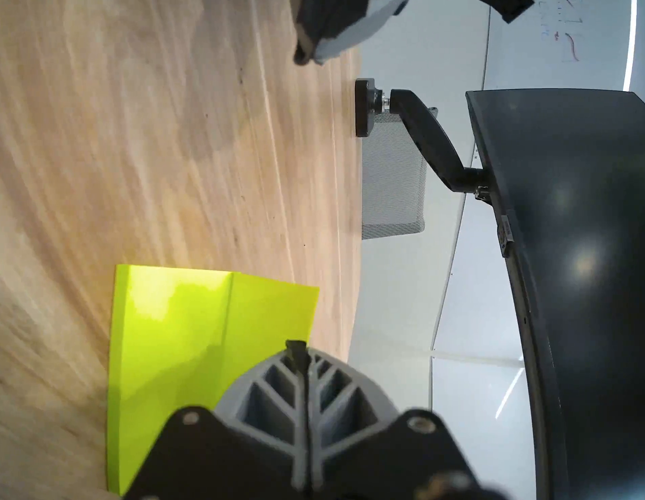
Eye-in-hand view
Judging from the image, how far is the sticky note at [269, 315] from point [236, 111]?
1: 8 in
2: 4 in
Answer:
2
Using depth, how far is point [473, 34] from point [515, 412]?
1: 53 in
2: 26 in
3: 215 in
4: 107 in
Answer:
4
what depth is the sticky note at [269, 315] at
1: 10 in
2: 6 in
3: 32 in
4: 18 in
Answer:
2
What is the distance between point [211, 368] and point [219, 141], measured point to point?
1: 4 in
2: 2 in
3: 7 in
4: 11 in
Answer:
1
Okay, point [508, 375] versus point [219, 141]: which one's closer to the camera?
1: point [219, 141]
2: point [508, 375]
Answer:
1
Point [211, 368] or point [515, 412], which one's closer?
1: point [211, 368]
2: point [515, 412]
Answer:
1
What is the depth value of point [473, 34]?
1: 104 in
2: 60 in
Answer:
2
